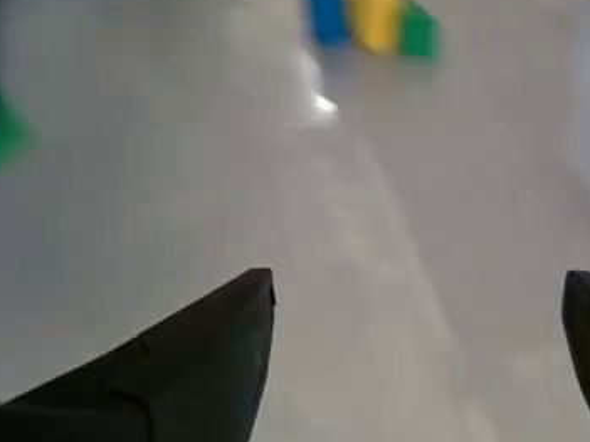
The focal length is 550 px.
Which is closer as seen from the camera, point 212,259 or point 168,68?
point 212,259

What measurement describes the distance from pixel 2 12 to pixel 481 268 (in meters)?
0.458

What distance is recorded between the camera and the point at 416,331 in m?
0.267

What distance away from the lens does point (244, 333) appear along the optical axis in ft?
0.295

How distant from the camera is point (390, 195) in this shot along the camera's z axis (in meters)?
0.319

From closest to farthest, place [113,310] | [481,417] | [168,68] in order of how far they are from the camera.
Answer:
[481,417] → [113,310] → [168,68]

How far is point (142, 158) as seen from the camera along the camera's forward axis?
0.367 m

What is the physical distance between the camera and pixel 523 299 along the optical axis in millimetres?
266

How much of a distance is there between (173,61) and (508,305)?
30.2cm

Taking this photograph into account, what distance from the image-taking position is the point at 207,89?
399 millimetres

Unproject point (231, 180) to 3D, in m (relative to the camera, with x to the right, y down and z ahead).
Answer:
(-0.038, -0.025, 0.344)

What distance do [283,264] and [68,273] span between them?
0.396 ft

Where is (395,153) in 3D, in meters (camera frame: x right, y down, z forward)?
(0.063, -0.042, 0.337)

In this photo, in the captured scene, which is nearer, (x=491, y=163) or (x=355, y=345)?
(x=355, y=345)

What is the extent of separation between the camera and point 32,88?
1.403 feet

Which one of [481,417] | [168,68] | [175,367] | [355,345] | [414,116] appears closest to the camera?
[175,367]

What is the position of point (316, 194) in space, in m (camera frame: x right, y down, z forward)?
(0.014, -0.016, 0.328)

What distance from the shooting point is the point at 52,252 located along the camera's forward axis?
1.088ft

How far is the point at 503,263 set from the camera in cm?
28.0

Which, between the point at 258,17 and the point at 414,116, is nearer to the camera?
the point at 414,116

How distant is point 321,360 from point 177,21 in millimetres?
318

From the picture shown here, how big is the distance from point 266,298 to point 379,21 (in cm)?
32.4

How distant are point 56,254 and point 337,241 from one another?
0.161m
